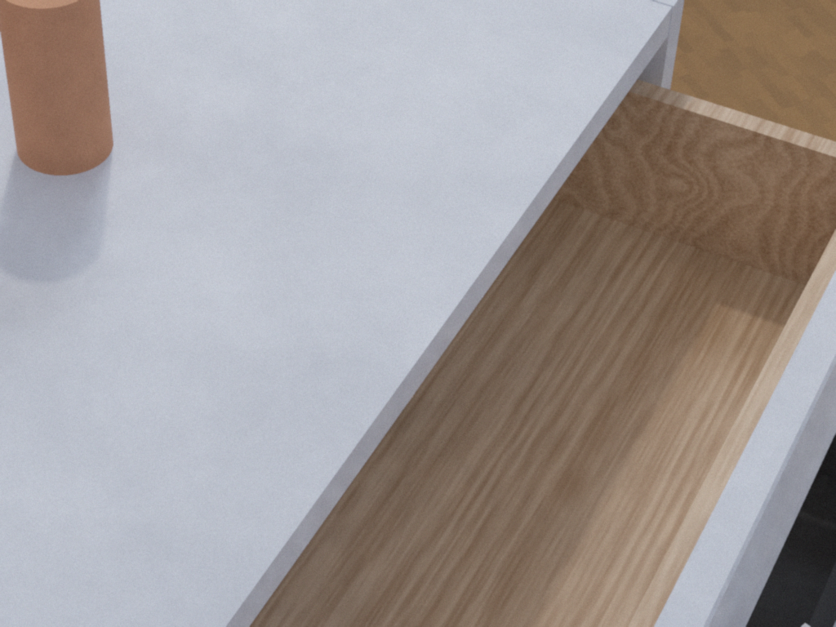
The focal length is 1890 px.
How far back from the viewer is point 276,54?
0.614 meters

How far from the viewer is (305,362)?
20.13 inches

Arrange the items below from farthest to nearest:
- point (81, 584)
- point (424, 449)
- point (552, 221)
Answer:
point (552, 221) > point (424, 449) > point (81, 584)

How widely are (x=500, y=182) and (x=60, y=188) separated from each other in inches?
5.17

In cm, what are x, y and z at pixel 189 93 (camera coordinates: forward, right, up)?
(59.7, -7.2, 6.9)

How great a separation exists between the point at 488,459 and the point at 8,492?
18.0cm

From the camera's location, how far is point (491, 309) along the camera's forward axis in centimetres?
65.4

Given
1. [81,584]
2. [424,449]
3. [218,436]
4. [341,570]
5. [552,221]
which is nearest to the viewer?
[81,584]

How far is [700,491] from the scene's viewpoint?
0.519m

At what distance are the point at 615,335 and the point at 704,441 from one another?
0.179 ft

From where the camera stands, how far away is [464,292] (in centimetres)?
53.4

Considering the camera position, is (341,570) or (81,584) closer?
(81,584)

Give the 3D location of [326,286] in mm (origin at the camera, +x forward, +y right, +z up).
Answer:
(534, -26, 8)

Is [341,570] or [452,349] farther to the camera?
[452,349]

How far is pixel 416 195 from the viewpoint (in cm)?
56.4

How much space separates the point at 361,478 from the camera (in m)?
0.596

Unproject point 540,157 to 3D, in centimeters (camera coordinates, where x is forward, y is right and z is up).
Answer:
(58.0, 3.8, 4.8)

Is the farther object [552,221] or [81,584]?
[552,221]

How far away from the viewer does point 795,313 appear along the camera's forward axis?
0.573 m

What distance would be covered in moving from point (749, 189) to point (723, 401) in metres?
0.078

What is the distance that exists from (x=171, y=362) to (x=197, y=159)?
87 millimetres

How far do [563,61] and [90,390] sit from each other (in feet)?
0.672

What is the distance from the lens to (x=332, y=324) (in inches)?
20.58
